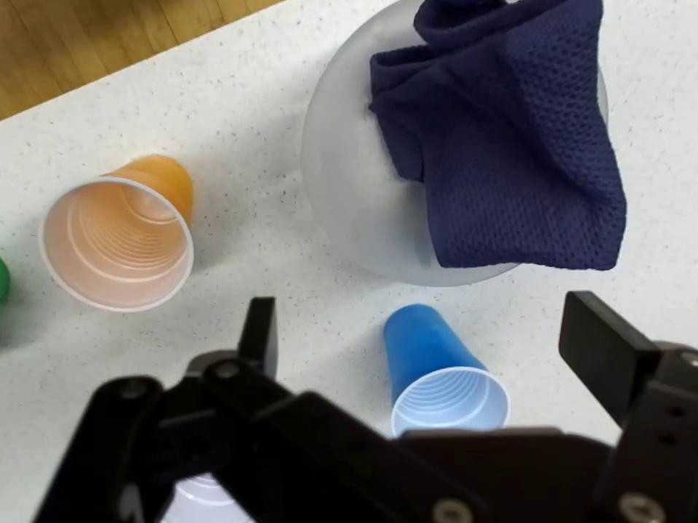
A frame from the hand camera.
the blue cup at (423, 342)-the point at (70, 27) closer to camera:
blue cup at (423, 342)
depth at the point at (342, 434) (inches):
3.5
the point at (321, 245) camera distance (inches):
18.3
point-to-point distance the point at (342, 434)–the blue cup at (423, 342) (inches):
13.8
